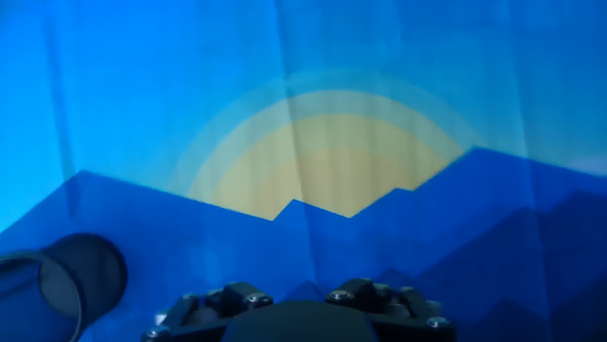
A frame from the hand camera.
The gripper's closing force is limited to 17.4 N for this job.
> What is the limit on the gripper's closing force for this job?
17.4 N
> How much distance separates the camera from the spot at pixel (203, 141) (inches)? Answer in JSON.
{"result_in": 16.4}
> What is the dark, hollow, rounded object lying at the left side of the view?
It appears to be a dark cup or similar cylindrical container.
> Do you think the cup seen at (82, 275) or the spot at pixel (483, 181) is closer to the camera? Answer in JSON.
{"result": "cup seen at (82, 275)"}
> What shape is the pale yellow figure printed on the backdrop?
Roughly a semicircle
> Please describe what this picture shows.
The picture shows a cloth-like surface printed with a stylised sun behind blue mountains, with a dark cylindrical container at the lower left and part of a black gripper at the bottom edge.
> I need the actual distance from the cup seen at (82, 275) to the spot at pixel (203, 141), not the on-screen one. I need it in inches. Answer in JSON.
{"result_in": 6.1}
